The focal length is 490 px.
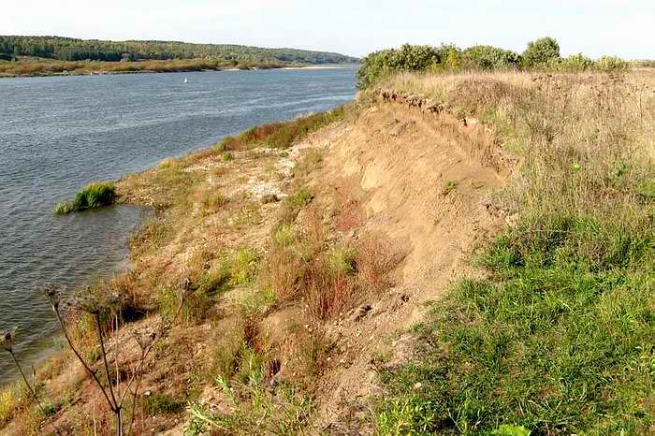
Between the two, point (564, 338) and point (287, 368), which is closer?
point (564, 338)

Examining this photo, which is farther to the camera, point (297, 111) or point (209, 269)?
point (297, 111)

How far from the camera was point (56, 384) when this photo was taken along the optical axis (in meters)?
8.48

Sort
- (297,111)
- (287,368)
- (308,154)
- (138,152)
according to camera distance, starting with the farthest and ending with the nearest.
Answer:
(297,111)
(138,152)
(308,154)
(287,368)

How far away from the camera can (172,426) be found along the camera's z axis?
6.96 m

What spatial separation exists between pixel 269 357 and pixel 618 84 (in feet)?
34.8

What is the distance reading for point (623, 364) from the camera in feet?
15.5

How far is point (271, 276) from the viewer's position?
10219mm

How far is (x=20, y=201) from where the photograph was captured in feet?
68.2

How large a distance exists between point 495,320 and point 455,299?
0.73 m

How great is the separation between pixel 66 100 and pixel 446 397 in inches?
2429

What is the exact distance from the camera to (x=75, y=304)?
4.11 meters

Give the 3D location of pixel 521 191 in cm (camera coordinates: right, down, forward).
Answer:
(303, -42, 763)

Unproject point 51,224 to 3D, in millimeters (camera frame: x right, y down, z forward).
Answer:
(-10283, 227, 18234)

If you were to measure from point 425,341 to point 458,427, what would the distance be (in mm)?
1511

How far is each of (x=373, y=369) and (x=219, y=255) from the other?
27.7 ft

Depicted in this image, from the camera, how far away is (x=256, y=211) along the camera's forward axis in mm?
16516

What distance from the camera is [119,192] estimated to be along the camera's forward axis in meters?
21.6

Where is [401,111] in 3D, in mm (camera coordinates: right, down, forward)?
(2457, -3508, 16141)

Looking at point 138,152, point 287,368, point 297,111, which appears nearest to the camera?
point 287,368

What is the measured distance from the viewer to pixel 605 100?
415 inches

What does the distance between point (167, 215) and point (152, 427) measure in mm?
12349

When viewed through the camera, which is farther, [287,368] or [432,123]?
[432,123]
